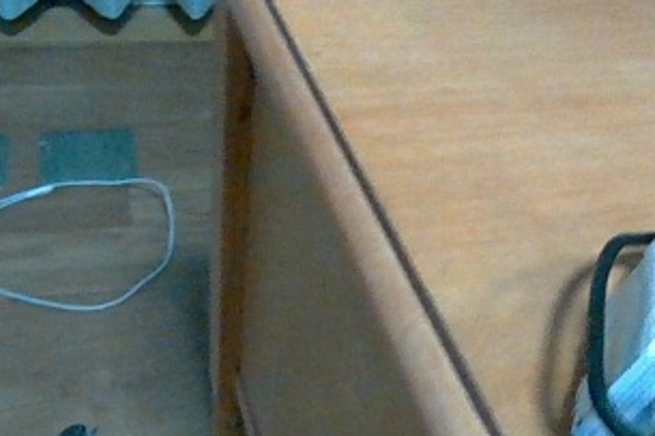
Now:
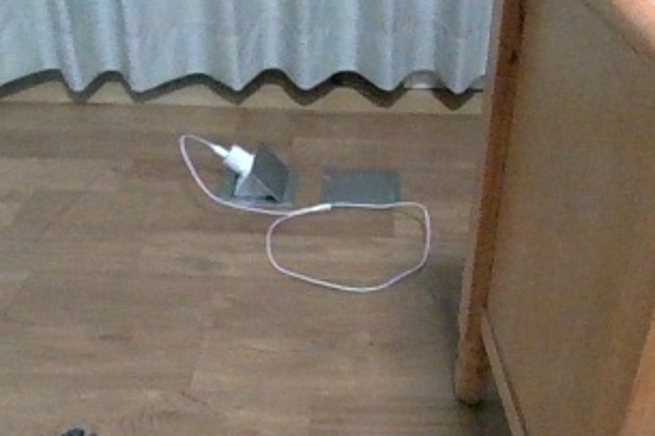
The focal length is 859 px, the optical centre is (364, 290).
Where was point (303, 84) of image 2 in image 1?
[5, 14]
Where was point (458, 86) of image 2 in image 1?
[195, 11]
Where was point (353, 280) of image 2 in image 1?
[85, 293]
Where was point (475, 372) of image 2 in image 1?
[234, 429]
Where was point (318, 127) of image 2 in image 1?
[30, 68]
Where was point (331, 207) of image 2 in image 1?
[52, 188]
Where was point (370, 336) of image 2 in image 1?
[110, 372]
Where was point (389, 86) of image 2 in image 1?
[113, 13]
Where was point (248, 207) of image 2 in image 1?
out of view
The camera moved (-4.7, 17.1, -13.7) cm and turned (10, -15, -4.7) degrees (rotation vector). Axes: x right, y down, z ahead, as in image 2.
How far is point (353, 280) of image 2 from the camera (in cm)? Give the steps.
In image 1: (85, 293)
Lens distortion: small
With the camera's turn undone = (85, 293) rotated by (-10, 15, 4.7) degrees = (312, 428)
Shift in y = 428 - 280 = 148 px
Pixels from centre = 428 - 290 = 138 px
Depth = (focal length * move down - pixels from centre * move ahead) / shift = (859 * 17.1 - 138 * (-13.7)) / 148 = (14688.9 - (-1890.6)) / 148 = 16579.5 / 148 = 112.0 cm
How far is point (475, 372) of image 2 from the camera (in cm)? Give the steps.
In image 1: (234, 429)
Lens distortion: small
With the camera's turn undone = (234, 429) rotated by (-10, 15, 4.7) degrees = (442, 586)
Shift in y = 586 - 372 = 214 px
Pixels from centre = 586 - 290 = 296 px
Depth = (focal length * move down - pixels from centre * move ahead) / shift = (859 * 17.1 - 296 * (-13.7)) / 214 = (14688.9 - (-4055.2)) / 214 = 18744.1 / 214 = 87.6 cm
